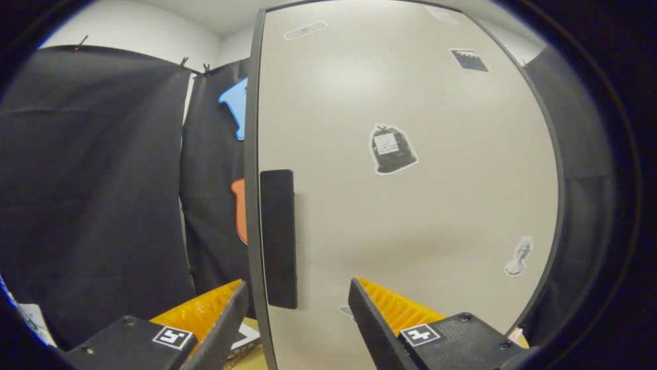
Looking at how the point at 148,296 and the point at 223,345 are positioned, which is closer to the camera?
the point at 223,345

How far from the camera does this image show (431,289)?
0.532 ft

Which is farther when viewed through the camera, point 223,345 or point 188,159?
point 188,159

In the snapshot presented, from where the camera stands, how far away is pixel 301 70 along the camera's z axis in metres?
0.21

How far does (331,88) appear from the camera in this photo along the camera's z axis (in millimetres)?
198

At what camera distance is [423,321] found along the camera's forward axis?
7.6 centimetres

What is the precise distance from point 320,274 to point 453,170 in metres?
0.17

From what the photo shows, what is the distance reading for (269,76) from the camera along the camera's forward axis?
219 mm

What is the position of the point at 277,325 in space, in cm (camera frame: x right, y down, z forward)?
(-5.5, 19.5, 20.1)

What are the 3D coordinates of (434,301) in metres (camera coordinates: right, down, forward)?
(0.110, 0.122, 0.159)

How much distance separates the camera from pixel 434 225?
0.550 ft

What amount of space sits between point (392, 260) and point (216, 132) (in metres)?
0.86

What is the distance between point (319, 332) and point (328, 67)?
33.3 centimetres

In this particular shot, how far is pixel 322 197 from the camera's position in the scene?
195 mm

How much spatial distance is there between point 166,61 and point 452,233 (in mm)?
1228

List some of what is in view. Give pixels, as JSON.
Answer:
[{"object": "dark vertical handle", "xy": [279, 238]}]

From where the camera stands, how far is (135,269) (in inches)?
18.86

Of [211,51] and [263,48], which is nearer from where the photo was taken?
[263,48]
